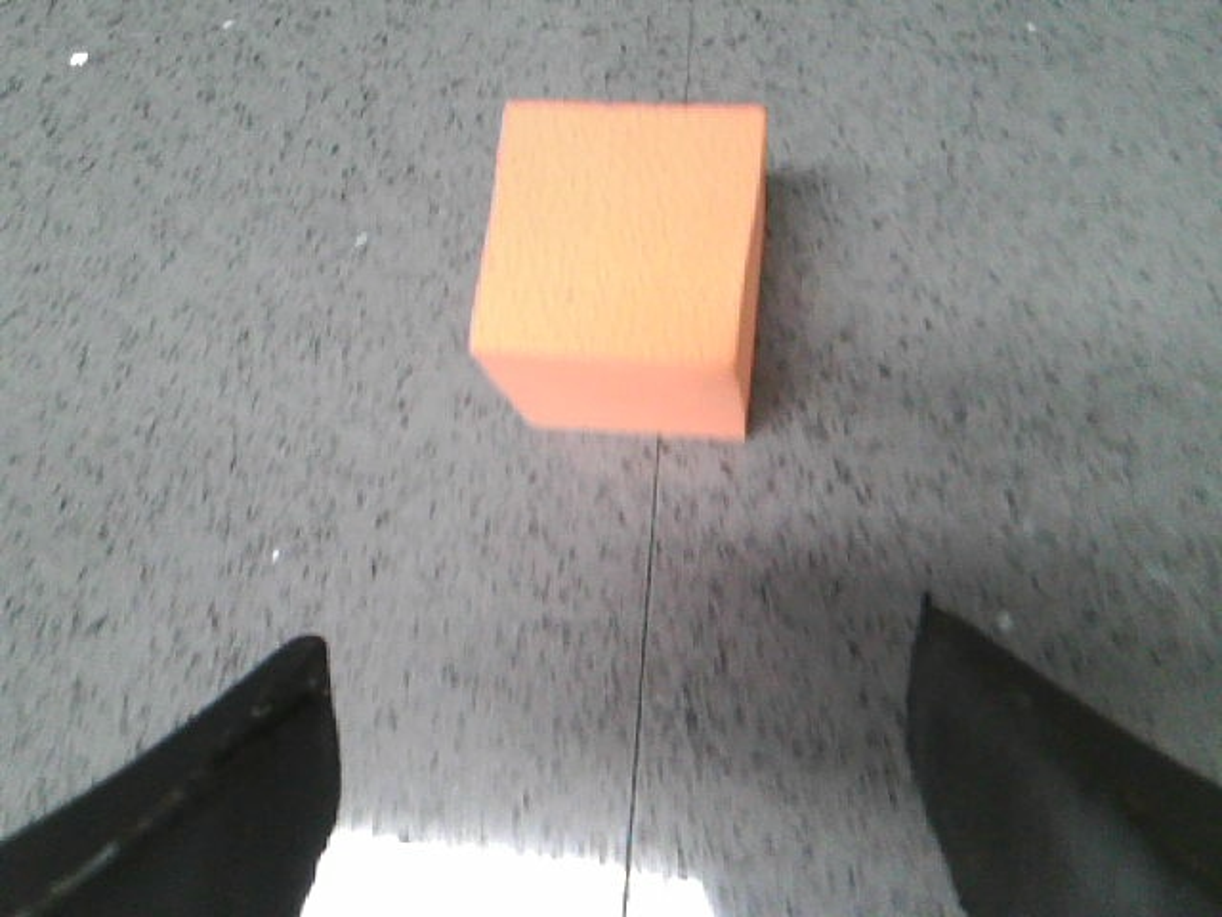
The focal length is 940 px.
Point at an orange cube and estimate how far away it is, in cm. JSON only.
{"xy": [613, 323], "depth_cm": 20.3}
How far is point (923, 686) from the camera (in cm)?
10.9
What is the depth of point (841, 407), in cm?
25.3
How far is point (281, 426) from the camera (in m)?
0.274
